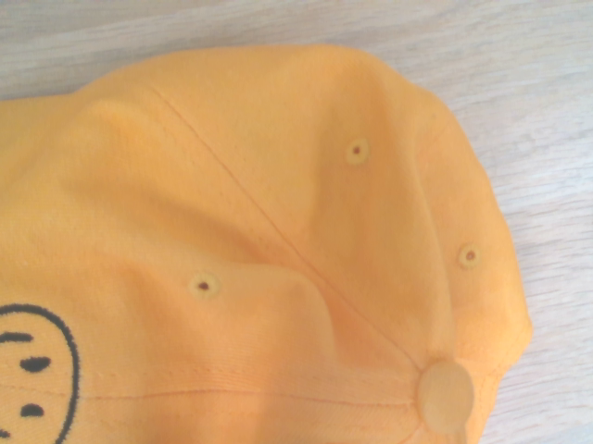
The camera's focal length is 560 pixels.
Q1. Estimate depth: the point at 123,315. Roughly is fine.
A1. Roughly 14cm from the viewpoint.

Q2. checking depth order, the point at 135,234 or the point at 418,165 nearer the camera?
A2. It looks like the point at 135,234 is nearer.

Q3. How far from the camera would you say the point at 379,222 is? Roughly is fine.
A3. Roughly 15cm from the viewpoint.

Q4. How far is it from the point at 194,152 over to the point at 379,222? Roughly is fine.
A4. About 5cm.

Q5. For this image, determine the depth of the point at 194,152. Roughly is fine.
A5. Depth: 15cm.

